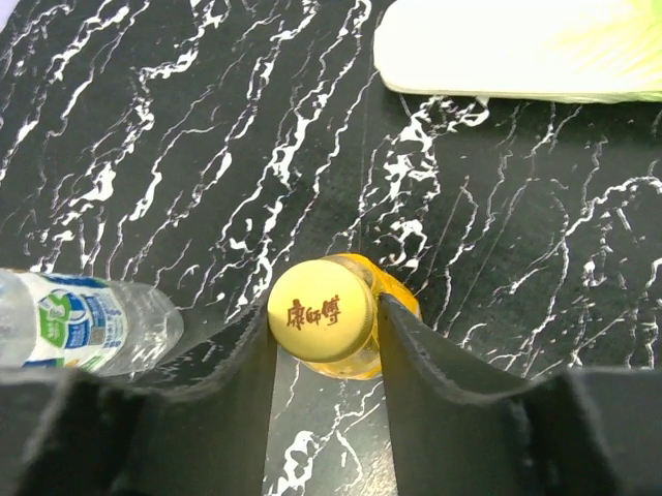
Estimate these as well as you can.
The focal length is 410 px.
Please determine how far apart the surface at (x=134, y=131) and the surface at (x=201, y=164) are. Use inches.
3.4 in
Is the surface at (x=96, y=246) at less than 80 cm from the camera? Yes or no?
yes
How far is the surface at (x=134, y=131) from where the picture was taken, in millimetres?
404 mm
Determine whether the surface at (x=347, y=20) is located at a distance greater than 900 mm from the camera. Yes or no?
no
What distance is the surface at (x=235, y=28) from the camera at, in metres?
0.402 m
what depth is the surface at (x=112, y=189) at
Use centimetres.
39.8 cm
